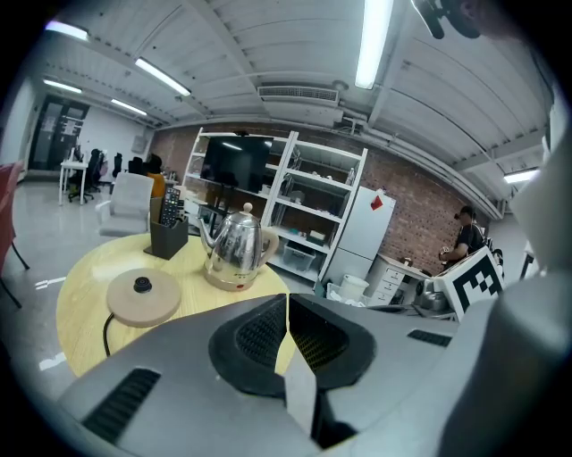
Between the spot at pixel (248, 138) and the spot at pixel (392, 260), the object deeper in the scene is the spot at pixel (392, 260).
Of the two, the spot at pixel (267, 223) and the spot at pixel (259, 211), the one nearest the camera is the spot at pixel (267, 223).
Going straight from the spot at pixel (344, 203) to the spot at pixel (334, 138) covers one hundred twenty-three centimetres.
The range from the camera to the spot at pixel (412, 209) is one hundred eighty-eight centimetres.
